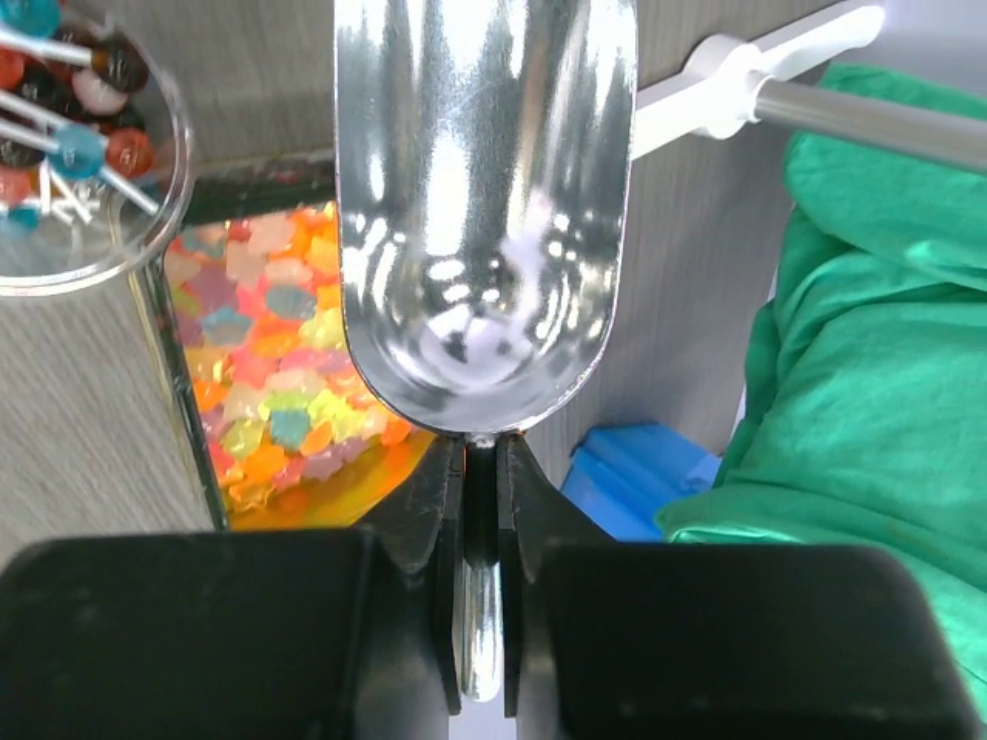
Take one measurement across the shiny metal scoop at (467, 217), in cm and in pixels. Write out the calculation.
Actual span ≈ 6.0 cm
Edges: (340, 217), (623, 217)
Span in pixels = 623 − 340 = 283 px
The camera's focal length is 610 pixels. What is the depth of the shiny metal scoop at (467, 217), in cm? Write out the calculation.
Depth = focal length × actual span ÷ span in pixels = 610 × 6.0 ÷ 283 = 12.9 cm
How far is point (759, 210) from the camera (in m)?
0.532
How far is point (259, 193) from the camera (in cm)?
20.2
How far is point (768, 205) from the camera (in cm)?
53.8
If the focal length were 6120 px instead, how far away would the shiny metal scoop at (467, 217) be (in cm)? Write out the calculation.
Depth = focal length × actual span ÷ span in pixels = 6120 × 6.0 ÷ 283 = 129.8 cm
